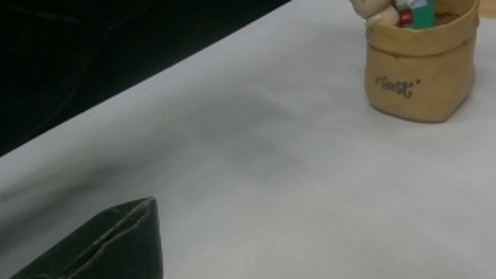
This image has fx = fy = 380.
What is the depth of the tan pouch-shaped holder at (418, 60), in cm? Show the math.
Actual size: about 7.4 cm
Edges: (367, 50), (472, 57)
Apparent size = sqrt((472 - 367)^2 + (57 - 50)^2) = 105 px
Distance from the camera = focal length * actual size / apparent size = 380 * 7.4 / 105 = 26.8 cm
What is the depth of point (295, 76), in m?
0.403
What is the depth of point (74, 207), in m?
0.330
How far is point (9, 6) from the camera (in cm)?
23.0
